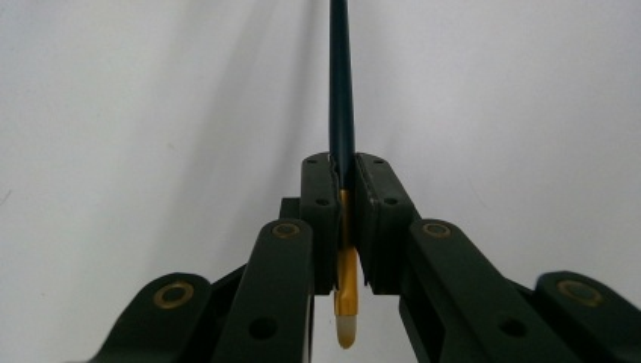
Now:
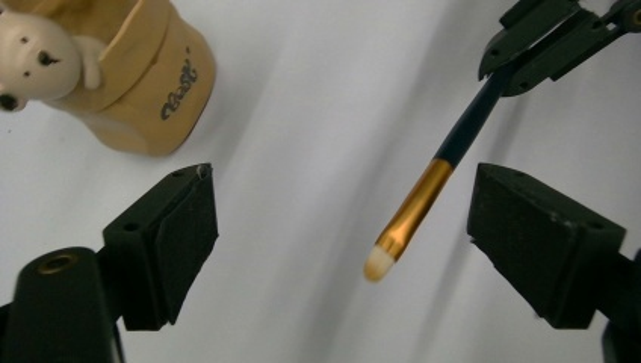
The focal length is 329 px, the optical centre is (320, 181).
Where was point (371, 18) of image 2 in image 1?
out of view
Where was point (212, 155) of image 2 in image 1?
out of view
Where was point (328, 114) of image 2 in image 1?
out of view
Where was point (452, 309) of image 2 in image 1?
[511, 113]
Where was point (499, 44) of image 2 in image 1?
moved
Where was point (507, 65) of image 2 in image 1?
moved
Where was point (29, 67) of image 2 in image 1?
out of view
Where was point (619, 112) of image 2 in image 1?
out of view
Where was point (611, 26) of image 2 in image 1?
moved
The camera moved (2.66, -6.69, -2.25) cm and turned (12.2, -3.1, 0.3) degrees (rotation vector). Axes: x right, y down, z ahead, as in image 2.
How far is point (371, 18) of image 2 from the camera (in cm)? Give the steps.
Same point in image 1: out of view, so can't triangulate
Depth ≈ 20.6 cm
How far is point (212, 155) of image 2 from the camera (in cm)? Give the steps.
Same point in image 1: out of view, so can't triangulate
Depth ≈ 20.0 cm
